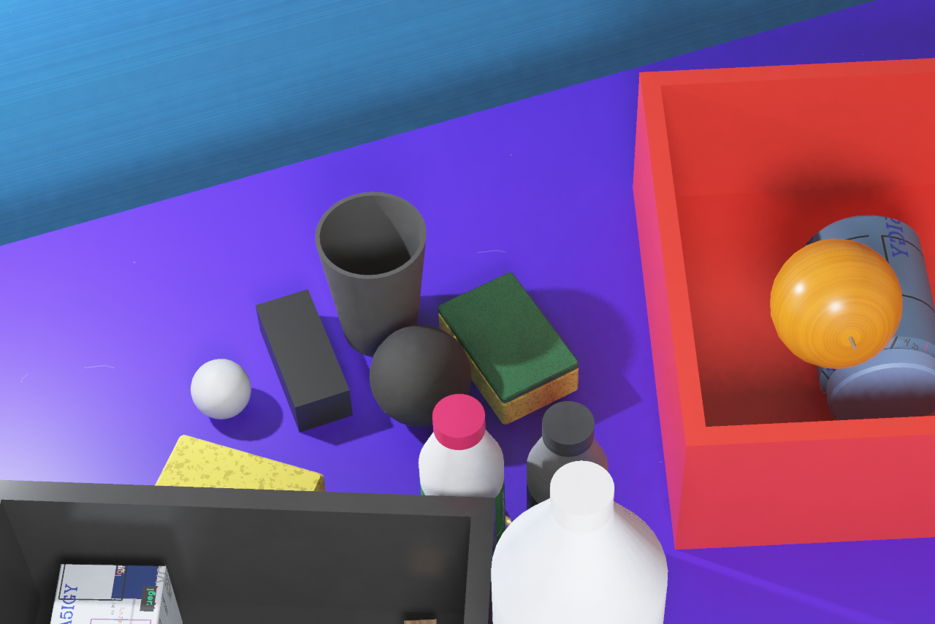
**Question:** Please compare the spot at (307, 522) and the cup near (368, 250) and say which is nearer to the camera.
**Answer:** The spot at (307, 522).

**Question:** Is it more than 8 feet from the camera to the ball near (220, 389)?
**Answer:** Nope.

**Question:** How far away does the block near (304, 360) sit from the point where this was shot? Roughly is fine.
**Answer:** 4 feet.

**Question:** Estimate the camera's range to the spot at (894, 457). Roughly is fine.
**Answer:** 4 feet.

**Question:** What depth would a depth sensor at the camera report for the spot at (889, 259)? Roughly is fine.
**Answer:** 4 feet.

